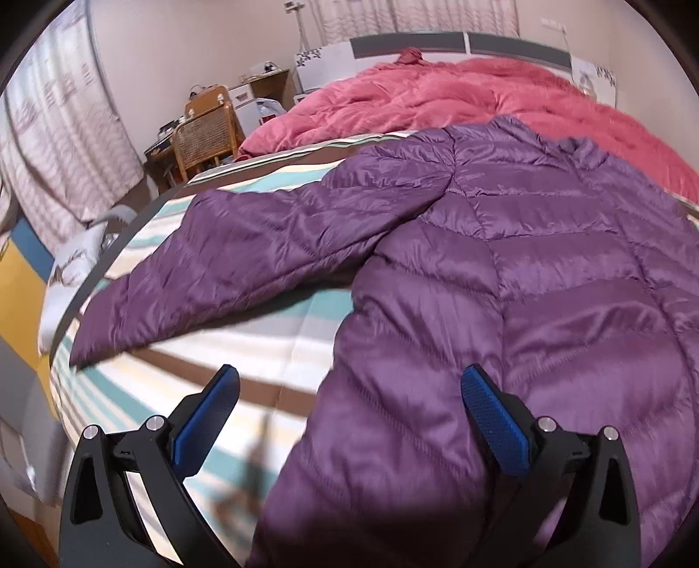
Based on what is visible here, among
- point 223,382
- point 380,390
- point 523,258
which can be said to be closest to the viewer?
point 223,382

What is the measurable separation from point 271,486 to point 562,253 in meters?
0.219

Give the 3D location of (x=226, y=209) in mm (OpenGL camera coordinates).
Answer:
(-108, 73, -212)

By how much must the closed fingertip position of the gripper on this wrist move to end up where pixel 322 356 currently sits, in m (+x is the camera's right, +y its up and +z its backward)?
(-0.015, -0.001, -0.021)

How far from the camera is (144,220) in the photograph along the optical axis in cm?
42.5

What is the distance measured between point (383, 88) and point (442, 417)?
89.0 cm

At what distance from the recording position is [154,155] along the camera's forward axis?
119.2 centimetres

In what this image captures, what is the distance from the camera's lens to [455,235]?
16.5 cm

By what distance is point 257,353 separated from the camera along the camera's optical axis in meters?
0.165

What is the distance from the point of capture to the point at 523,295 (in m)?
0.125

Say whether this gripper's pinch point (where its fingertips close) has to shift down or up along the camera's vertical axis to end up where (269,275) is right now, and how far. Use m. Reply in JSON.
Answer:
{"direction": "up", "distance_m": 0.047}

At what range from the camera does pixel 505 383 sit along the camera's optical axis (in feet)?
0.316

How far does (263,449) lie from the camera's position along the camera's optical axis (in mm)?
122

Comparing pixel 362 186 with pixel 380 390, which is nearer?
pixel 380 390

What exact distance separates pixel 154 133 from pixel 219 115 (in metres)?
0.868

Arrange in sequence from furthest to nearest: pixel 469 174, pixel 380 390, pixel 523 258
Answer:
pixel 469 174 → pixel 523 258 → pixel 380 390

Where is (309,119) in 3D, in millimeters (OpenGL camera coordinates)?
(-103, 453, -593)

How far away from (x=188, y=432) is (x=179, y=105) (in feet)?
7.689

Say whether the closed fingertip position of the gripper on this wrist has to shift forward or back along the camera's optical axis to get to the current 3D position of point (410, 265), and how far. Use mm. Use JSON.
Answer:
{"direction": "forward", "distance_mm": 25}

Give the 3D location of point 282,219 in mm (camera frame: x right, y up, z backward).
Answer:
(-50, 56, -195)

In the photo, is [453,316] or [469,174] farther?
[469,174]

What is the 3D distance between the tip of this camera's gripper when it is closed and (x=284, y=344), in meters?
0.052

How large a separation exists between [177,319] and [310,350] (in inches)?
4.73

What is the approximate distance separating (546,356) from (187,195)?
55.7cm

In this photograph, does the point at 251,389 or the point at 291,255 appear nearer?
the point at 251,389

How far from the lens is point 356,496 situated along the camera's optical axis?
0.269ft

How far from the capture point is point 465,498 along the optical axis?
72 mm
